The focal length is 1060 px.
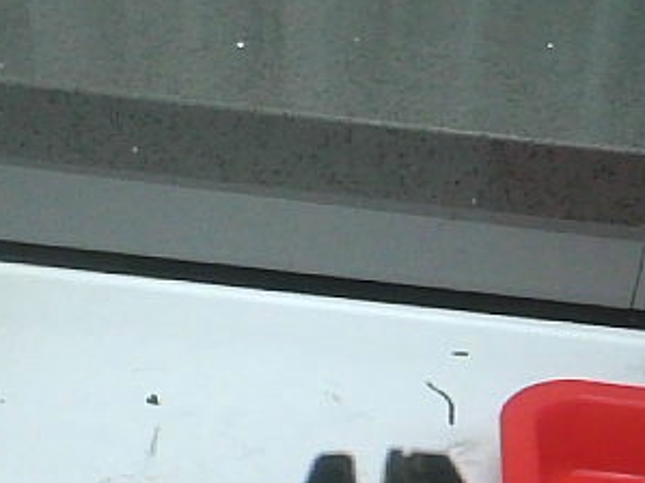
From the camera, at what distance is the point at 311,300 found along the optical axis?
1.794ft

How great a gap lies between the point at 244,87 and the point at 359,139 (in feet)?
0.24

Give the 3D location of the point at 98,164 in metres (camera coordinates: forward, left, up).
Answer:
(0.539, 0.111, 0.038)

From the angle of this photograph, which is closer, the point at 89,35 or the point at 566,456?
the point at 566,456

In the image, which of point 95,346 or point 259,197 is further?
point 259,197

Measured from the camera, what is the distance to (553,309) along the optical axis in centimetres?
54.9

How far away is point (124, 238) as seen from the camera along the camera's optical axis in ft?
1.84

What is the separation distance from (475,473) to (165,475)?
0.399ft

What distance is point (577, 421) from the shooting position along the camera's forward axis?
41.3 centimetres

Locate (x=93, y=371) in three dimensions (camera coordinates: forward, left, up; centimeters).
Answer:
(47.2, 10.1, -5.8)

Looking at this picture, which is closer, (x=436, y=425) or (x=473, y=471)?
(x=473, y=471)

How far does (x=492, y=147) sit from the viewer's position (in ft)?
1.66

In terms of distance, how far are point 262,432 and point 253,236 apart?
14.2 centimetres

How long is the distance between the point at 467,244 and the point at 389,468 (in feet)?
1.40

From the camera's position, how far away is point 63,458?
0.41 metres

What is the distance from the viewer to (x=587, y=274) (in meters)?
0.54

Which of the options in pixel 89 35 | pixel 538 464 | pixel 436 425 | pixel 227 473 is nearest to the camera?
pixel 538 464

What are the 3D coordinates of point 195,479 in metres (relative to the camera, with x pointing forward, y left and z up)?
(0.404, 0.048, -0.091)

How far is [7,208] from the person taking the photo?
56.2cm

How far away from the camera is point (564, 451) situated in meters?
0.41

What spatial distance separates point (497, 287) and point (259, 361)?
0.14 metres

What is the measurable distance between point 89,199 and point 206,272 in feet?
0.23

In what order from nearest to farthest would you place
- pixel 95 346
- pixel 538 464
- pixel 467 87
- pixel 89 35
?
pixel 538 464 < pixel 95 346 < pixel 467 87 < pixel 89 35
